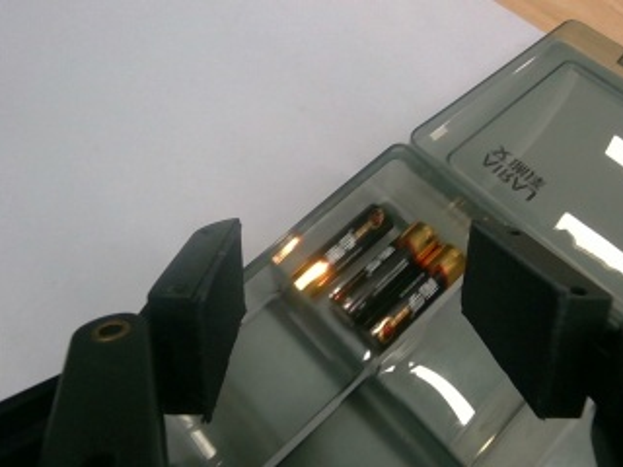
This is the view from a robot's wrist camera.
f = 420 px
Looking at this photo, what's the depth of the point at (150, 30)?
[A] 0.24 m
[B] 1.07 m
[C] 0.50 m
[D] 2.27 m
Answer: [A] 0.24 m
The point at (450, 143): less than 0.08 m from camera?
[A] No
[B] Yes
Answer: [A] No
Depth of the point at (176, 181) from the viewer?
[A] 0.20 m
[B] 0.73 m
[C] 0.10 m
[D] 0.38 m
Answer: [A] 0.20 m
I want to know how far the point at (450, 143) is from the point at (386, 61).
[A] 0.04 m
[B] 0.07 m
[C] 0.02 m
[D] 0.13 m
Answer: [B] 0.07 m
depth of the point at (516, 20)
[A] 0.23 m
[B] 0.77 m
[C] 0.52 m
[D] 0.35 m
Answer: [A] 0.23 m
I'd like to know the distance between the point at (176, 181) and the point at (150, 30).
[A] 0.05 m
[B] 0.41 m
[C] 0.10 m
[D] 0.20 m
Answer: [C] 0.10 m
Based on this photo, what's the distance between the point at (516, 20) and the point at (314, 143)?
[A] 0.08 m
[B] 0.14 m
Answer: [B] 0.14 m
At what distance from the camera does the point at (182, 156) appear?
[A] 0.06 m
[B] 0.11 m
[C] 0.20 m
[D] 0.39 m
Answer: [C] 0.20 m
